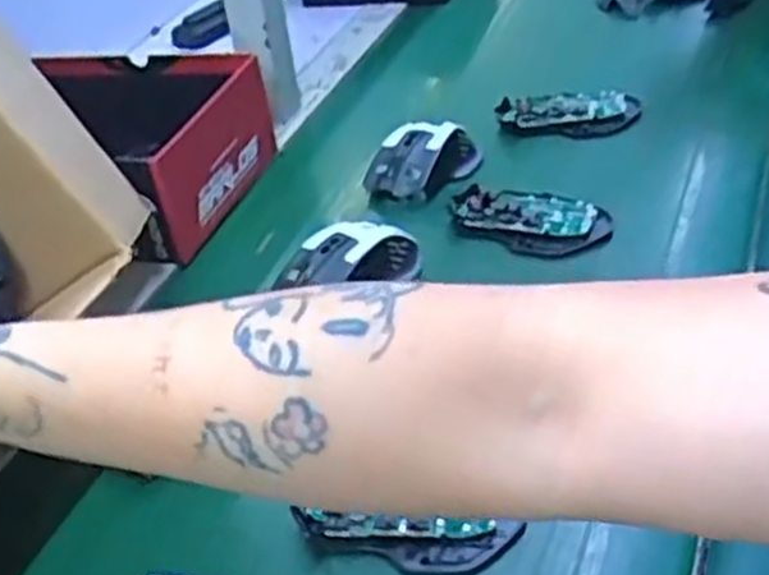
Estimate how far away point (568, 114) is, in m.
0.80
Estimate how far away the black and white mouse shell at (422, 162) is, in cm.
76.1
